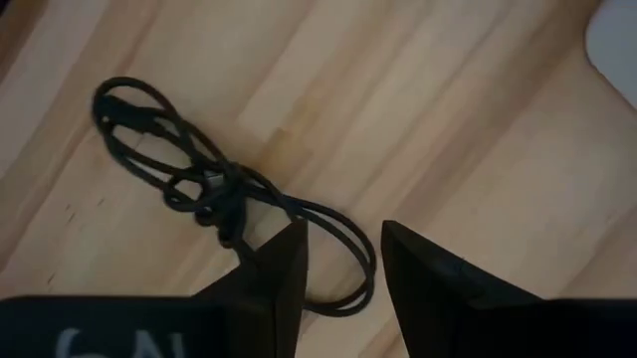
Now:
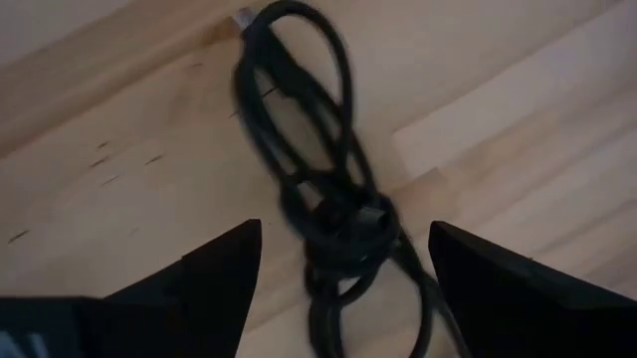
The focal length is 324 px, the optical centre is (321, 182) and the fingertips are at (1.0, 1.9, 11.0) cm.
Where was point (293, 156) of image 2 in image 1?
[166, 170]
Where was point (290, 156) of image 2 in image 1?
[163, 171]
